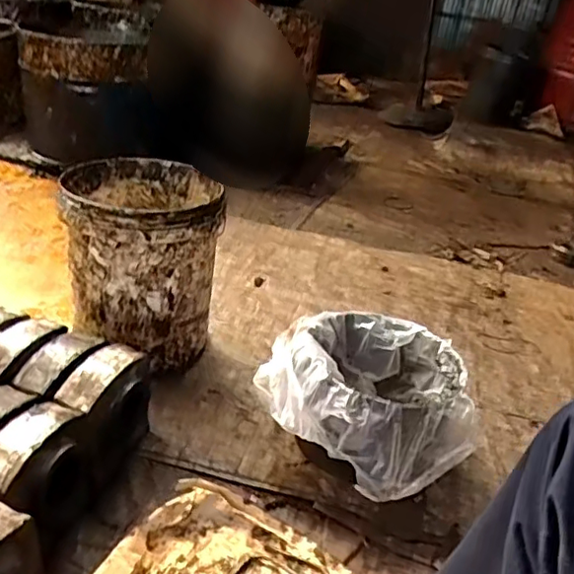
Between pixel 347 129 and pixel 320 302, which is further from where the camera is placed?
pixel 347 129

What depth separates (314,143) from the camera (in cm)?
230.0

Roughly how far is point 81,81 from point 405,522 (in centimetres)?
151.4

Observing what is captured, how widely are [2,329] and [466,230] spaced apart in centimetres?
126.2

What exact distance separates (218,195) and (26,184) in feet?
2.90

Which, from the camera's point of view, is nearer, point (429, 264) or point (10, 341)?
point (10, 341)

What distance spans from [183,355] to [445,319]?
2.013 feet

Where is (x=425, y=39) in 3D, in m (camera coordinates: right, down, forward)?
(0.579, -1.032, 2.445)

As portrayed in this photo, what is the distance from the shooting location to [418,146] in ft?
7.05

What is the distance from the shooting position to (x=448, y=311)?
139.7 cm

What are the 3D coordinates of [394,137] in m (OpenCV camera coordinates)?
(0.421, -0.588, 2.303)

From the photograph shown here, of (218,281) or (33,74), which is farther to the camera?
(33,74)

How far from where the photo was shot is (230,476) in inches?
37.68

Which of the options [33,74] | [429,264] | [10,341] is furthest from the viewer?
[33,74]

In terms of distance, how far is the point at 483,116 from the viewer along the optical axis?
2.06 m

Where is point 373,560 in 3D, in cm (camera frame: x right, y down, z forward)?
(12.6, 40.0, 85.6)

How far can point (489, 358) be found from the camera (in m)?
1.26

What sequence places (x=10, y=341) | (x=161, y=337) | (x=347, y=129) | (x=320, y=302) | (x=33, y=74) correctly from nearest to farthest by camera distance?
(x=10, y=341) → (x=161, y=337) → (x=320, y=302) → (x=33, y=74) → (x=347, y=129)

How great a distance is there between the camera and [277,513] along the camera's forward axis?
909 millimetres

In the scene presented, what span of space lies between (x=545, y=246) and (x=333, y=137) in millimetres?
1044

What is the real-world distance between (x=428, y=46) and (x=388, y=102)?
327mm

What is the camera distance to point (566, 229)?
1.65 metres

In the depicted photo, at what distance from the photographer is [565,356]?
50.23 inches
